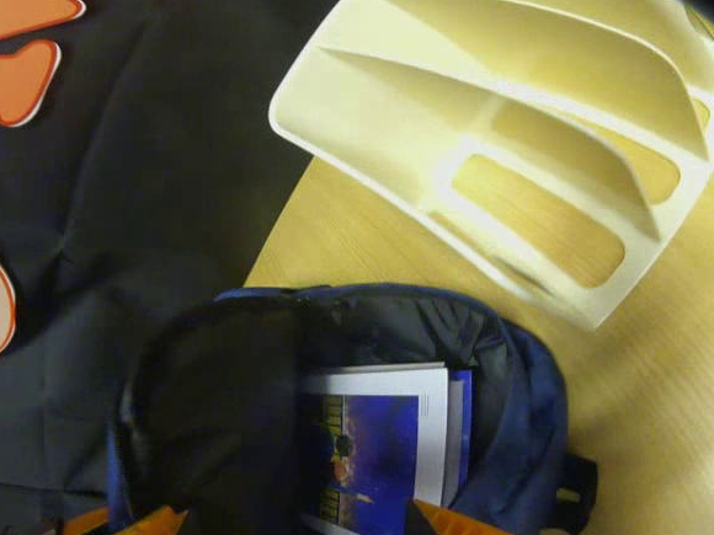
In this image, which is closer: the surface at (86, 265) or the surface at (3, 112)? the surface at (3, 112)
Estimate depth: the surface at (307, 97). approx. 11.1 inches
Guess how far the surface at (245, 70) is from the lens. approx. 16.8 inches
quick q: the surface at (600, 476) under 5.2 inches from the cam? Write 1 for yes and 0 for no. 0
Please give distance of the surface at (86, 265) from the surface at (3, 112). approx. 10.5 inches
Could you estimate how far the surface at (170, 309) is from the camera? approx. 22.0 inches
